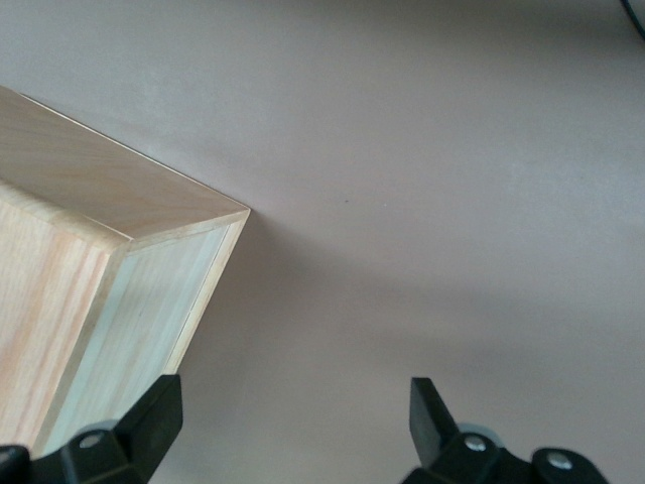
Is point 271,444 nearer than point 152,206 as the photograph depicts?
No

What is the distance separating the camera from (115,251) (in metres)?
0.248

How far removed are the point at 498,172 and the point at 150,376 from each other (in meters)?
0.478

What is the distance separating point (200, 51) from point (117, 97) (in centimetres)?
12.0

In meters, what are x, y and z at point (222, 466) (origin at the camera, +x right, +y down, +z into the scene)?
(-0.157, 0.336, 0.595)

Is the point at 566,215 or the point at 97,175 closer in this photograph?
the point at 97,175

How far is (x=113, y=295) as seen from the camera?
0.292 meters

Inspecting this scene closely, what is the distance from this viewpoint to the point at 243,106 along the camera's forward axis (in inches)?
19.25

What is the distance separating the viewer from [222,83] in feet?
1.596

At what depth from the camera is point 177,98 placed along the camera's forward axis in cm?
49.5

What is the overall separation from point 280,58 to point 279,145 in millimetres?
100

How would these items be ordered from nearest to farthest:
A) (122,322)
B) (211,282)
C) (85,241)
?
(85,241)
(122,322)
(211,282)

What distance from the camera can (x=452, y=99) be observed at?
469 mm

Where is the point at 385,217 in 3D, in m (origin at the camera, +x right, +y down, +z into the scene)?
(0.071, -0.027, 0.499)

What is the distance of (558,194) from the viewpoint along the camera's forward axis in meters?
0.478

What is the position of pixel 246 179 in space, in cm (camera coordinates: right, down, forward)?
(-10.4, -7.4, 50.4)

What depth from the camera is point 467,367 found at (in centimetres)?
52.9

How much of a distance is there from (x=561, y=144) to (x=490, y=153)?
8.0 cm

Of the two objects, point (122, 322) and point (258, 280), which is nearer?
point (122, 322)

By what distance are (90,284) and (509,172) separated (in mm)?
442

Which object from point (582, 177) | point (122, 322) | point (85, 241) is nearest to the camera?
point (85, 241)

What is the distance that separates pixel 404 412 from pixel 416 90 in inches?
17.55

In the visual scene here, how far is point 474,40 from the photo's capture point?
1.497 feet
